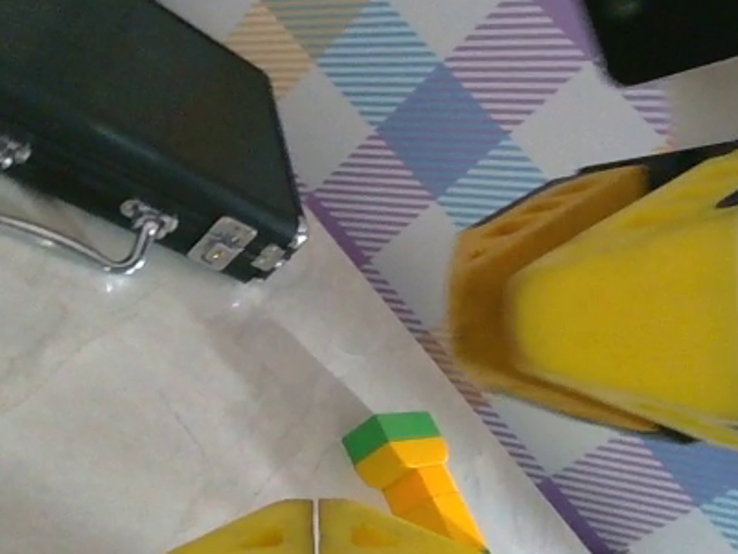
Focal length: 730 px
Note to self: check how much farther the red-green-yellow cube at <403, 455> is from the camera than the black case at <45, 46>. 2.7 inches
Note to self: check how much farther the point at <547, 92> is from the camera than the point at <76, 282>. 9.4 inches
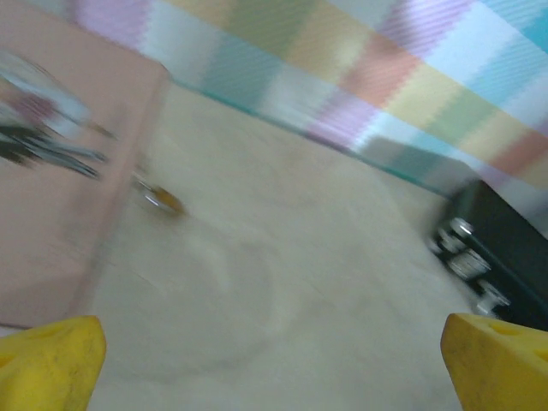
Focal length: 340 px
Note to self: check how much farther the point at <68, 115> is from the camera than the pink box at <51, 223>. 1.8 inches
